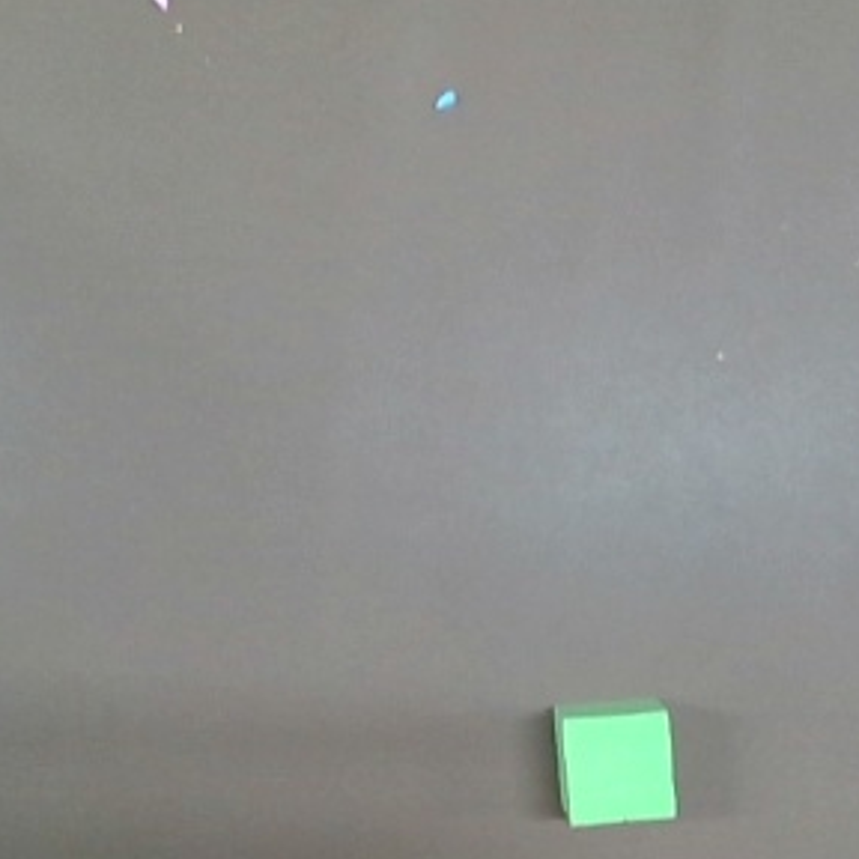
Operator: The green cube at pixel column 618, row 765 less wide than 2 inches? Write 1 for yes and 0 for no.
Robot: 0
